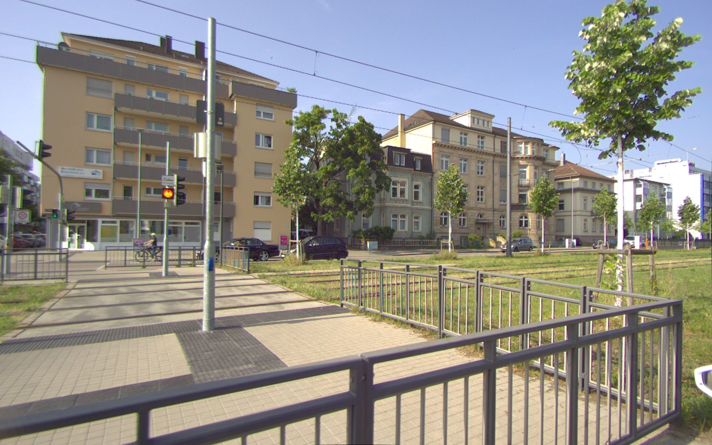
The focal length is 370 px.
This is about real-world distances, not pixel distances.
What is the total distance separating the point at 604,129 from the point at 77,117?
1420 inches

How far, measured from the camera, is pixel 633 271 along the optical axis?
1529cm

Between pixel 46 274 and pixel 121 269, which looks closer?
pixel 46 274

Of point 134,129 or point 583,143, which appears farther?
point 134,129

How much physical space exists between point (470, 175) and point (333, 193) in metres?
23.9

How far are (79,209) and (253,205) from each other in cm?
1361

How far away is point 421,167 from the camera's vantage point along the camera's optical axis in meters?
48.0

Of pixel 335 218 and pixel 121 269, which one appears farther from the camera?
pixel 335 218

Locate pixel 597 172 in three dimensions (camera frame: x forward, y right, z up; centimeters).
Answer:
(7411, 4858, 1025)

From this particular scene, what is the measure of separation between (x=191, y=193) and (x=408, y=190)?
24594 mm

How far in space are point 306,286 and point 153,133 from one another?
2761 centimetres

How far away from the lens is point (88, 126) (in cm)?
2972

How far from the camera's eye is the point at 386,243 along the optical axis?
135 ft

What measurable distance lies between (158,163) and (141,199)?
3784 millimetres

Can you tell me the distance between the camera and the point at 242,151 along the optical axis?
34.6m

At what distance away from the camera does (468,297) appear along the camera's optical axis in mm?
8802

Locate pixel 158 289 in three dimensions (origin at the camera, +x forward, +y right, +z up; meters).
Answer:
(9.55, -5.23, -1.61)

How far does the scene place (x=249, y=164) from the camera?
3498 centimetres

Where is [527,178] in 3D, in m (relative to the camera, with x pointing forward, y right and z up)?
(56.76, 26.32, 7.03)

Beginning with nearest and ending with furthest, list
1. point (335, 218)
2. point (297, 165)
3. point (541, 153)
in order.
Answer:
point (297, 165) → point (335, 218) → point (541, 153)

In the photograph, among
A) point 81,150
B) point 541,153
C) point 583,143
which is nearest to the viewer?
point 583,143

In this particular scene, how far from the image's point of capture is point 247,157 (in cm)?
3485

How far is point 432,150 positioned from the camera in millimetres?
49021
